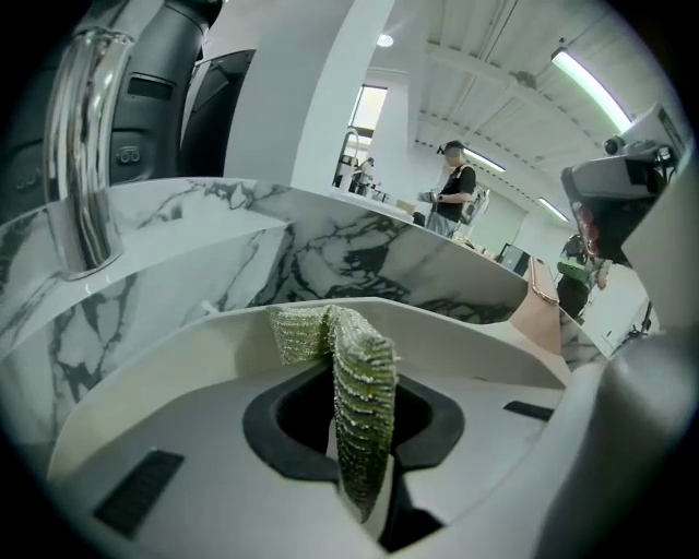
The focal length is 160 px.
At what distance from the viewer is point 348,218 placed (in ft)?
0.607

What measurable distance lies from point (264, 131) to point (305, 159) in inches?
4.85

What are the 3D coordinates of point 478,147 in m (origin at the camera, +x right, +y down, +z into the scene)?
(2.771, -2.728, 2.408)

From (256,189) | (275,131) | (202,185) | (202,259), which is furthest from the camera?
(275,131)

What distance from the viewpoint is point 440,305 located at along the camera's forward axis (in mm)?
193

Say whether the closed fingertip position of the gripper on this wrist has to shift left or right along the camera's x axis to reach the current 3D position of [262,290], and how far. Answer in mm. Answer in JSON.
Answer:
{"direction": "left", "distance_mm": 113}

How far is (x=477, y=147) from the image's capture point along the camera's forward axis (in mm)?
2423

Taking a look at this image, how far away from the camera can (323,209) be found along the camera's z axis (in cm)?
18.9

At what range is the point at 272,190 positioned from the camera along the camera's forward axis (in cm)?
19.8

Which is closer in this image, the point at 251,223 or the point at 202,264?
the point at 202,264

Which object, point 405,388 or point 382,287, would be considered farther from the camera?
point 382,287

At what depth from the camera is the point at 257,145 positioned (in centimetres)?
29.5

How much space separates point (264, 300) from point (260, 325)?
4.15 inches

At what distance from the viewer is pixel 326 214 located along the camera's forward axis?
191 millimetres

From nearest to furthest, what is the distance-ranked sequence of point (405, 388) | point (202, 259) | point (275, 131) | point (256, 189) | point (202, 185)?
point (405, 388), point (202, 259), point (202, 185), point (256, 189), point (275, 131)

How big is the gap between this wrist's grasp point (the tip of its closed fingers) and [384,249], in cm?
12.1

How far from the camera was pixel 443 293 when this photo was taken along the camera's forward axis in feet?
0.610

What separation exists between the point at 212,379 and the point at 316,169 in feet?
1.448

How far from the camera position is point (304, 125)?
0.824ft

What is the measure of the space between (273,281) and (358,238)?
124mm

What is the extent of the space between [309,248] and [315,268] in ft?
0.093

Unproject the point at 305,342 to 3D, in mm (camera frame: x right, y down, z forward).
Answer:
(-28, 44, 105)

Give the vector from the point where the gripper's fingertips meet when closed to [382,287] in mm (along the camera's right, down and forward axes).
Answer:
(37, -40, 98)

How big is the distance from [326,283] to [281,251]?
74 millimetres

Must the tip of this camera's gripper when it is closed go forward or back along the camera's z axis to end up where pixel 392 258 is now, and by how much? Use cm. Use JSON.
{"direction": "forward", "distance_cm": 7.9}

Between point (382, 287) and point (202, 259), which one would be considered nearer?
point (202, 259)

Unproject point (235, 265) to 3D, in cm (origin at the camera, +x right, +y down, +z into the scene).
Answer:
(-10.3, -1.0, 13.5)
